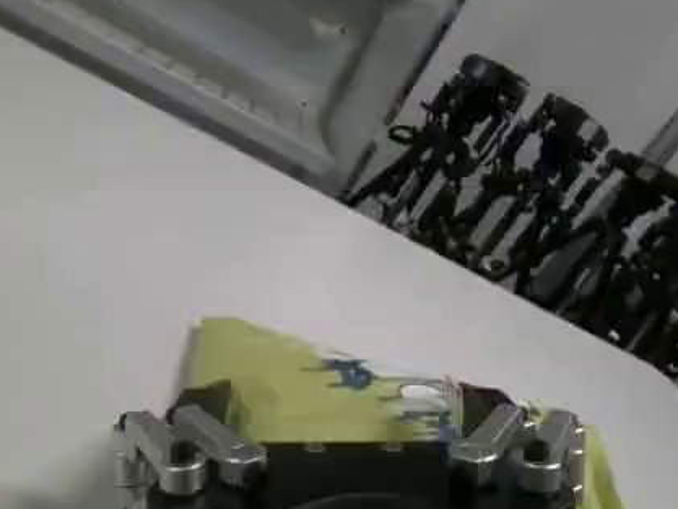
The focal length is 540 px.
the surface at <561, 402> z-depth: 48.9 centimeters
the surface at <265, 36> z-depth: 129.2 centimeters
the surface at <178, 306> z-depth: 29.1 centimeters
